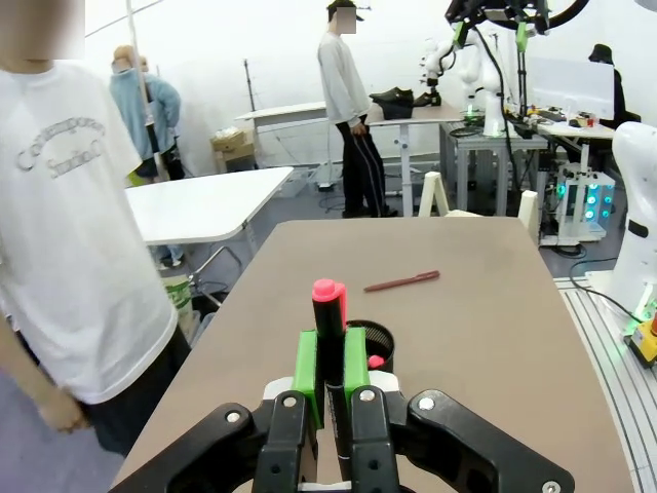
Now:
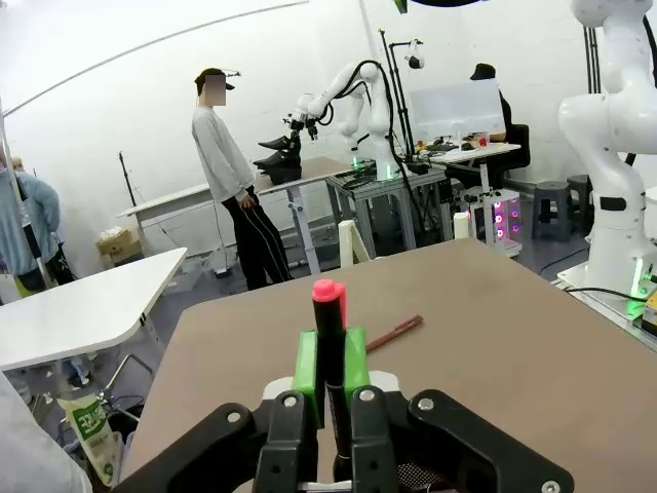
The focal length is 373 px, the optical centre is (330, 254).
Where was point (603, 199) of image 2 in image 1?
[631, 222]
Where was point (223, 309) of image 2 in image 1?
[305, 229]
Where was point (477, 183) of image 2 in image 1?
[578, 160]
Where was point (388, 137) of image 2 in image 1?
[500, 95]
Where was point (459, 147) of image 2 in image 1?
[567, 121]
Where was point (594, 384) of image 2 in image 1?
[527, 363]
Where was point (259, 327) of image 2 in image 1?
[327, 249]
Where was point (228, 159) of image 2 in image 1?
[346, 87]
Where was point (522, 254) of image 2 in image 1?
[603, 240]
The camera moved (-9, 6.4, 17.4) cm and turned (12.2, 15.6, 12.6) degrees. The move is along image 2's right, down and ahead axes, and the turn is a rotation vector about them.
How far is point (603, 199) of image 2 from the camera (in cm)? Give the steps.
Same point in image 1: (631, 222)
Lens distortion: too large to triangulate
Depth ≈ 56.2 cm
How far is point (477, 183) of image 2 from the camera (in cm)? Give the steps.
Same point in image 1: (578, 160)
Lens distortion: too large to triangulate
Depth ≈ 273.6 cm
